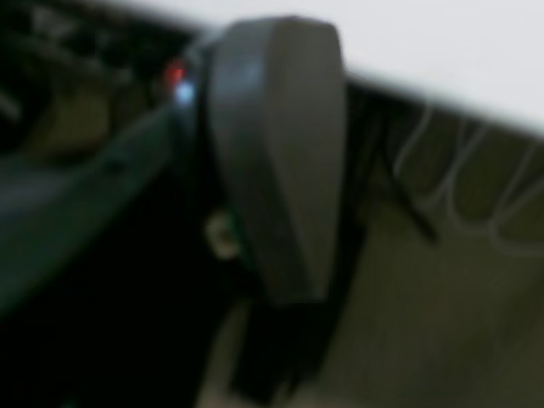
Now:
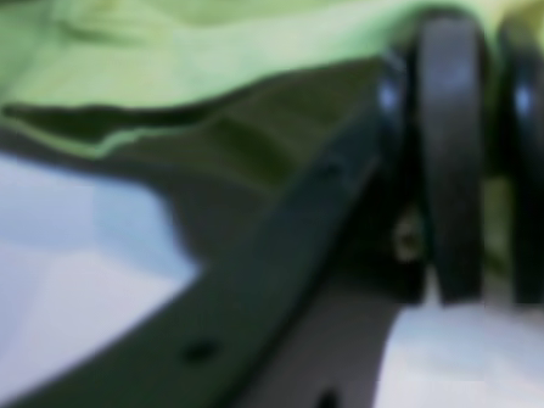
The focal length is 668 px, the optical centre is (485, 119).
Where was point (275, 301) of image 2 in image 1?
on the gripper
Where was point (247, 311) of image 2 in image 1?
on the gripper
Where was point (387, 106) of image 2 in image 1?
on the gripper
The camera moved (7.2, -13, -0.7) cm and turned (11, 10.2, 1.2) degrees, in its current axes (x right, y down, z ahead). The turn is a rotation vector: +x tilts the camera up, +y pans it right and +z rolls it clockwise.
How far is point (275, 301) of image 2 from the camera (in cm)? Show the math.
Match in image 1: it moves with the camera, so can't triangulate
Depth: about 6.4 cm
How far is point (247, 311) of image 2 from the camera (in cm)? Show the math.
Match in image 1: it moves with the camera, so can't triangulate
Depth: about 6.3 cm
